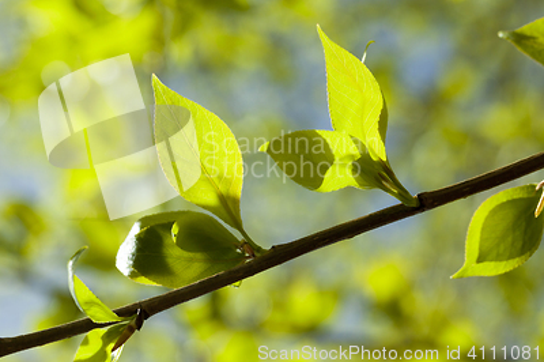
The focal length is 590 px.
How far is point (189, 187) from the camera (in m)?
0.147
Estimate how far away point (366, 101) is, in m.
0.144
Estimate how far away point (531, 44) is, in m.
0.140
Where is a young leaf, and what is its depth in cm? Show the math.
Pixel: (199, 154)
Opposite edges: (154, 76), (245, 234)
Span in pixels = √((245 − 154)² + (234 − 76)²) = 182 px
True span ≈ 4.5 cm
Depth = focal length × true span / span in pixels = 590 × 4.5 / 182 = 14.6 cm
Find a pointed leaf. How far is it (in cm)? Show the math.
Pixel: (332, 163)
Opposite edges: (265, 143), (415, 199)
Span in pixels = √((415 − 265)² + (199 − 143)²) = 160 px
True span ≈ 4.0 cm
Depth = focal length × true span / span in pixels = 590 × 4.0 / 160 = 14.8 cm
